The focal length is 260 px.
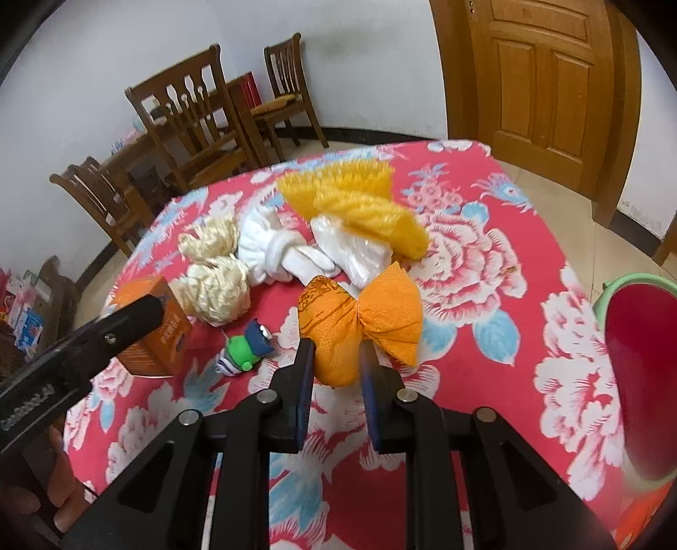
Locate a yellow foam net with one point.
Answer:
[360, 203]

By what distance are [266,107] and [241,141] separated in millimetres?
651

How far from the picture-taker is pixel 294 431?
6.7 cm

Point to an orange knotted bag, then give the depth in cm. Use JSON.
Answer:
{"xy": [360, 322], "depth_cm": 12.4}

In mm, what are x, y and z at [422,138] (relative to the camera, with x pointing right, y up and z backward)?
(504, 837, -1307)

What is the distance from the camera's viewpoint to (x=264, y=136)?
145.8 centimetres

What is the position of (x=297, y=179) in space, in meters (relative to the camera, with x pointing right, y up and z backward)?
(-0.028, 0.075, -0.181)

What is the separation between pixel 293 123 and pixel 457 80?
1.42 m

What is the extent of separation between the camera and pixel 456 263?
0.19m

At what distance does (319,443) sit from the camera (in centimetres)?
12.9

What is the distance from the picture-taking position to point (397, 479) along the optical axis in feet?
0.35

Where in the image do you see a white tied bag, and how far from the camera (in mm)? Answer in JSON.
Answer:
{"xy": [279, 250], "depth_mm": 182}

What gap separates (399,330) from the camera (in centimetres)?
12.3

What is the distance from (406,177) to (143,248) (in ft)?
1.37

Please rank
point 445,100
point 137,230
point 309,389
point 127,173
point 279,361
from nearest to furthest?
point 309,389 < point 279,361 < point 127,173 < point 445,100 < point 137,230

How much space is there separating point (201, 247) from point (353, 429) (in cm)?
20.2

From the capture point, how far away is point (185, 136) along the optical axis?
0.82m

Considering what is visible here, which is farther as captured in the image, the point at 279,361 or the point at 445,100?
the point at 445,100

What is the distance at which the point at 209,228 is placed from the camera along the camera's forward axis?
241 millimetres

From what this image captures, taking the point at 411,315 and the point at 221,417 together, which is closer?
the point at 221,417
